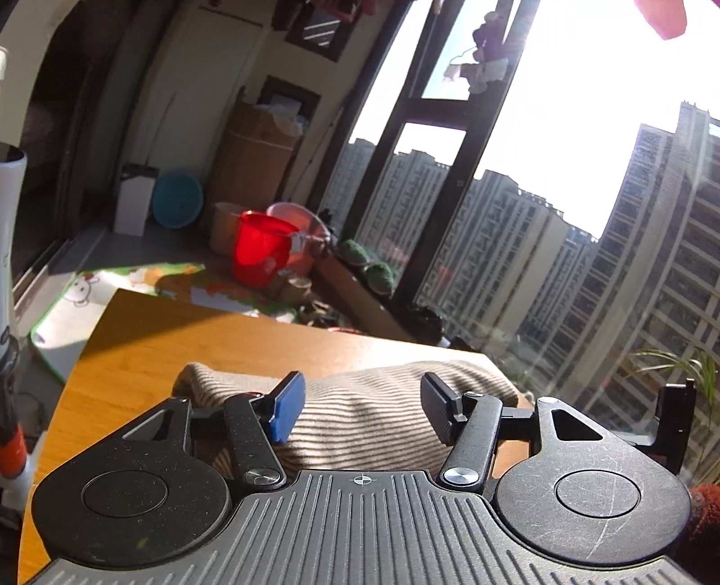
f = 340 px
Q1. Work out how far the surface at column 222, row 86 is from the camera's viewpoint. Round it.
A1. 181 centimetres

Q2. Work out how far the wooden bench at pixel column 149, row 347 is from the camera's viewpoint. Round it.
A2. 27 centimetres

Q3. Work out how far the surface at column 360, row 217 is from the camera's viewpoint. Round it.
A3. 202 centimetres

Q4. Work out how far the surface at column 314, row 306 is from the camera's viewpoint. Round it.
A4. 158 centimetres

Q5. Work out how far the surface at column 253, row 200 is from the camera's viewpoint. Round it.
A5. 210 centimetres

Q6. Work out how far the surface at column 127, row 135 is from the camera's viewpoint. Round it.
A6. 165 centimetres

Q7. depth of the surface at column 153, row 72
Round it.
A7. 152 centimetres

